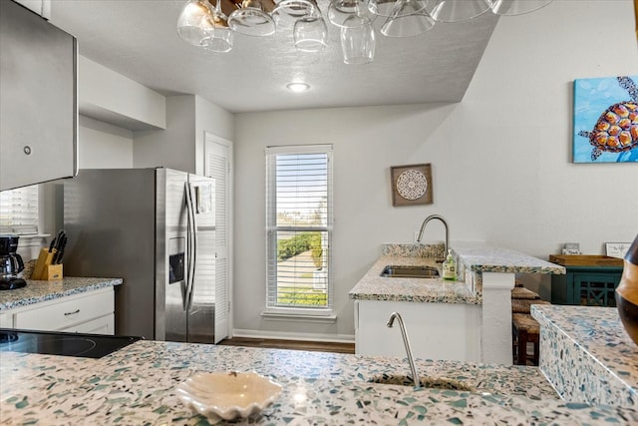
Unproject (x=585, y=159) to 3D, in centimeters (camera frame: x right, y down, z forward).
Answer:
(245, -49, 361)

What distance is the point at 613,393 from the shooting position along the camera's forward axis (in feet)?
2.08

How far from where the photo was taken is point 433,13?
1.17 meters

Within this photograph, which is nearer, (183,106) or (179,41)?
(179,41)

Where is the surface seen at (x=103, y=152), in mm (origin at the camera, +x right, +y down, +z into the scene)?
(-1848, -521, 3367)

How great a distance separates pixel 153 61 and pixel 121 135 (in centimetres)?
105

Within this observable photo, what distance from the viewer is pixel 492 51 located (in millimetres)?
3805

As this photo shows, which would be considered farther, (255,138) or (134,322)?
(255,138)

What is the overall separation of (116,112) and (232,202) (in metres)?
1.56

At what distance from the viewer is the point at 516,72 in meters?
3.76

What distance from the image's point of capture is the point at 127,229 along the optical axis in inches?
106

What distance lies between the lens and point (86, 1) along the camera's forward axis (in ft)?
6.56

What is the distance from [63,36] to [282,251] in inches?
138

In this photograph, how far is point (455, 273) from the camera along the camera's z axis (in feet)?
8.27

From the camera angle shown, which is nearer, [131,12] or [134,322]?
[131,12]

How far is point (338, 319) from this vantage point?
4070 millimetres

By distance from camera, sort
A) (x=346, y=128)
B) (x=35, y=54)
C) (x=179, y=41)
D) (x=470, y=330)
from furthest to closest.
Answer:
(x=346, y=128)
(x=179, y=41)
(x=470, y=330)
(x=35, y=54)

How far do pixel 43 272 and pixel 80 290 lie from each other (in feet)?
1.54

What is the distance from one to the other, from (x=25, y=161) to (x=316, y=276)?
3548 mm

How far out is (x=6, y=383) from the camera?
2.46ft

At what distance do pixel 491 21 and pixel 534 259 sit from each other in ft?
4.40

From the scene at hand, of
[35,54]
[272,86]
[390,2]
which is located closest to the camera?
[35,54]

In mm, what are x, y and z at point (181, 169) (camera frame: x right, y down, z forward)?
(-1245, -398, 3572)
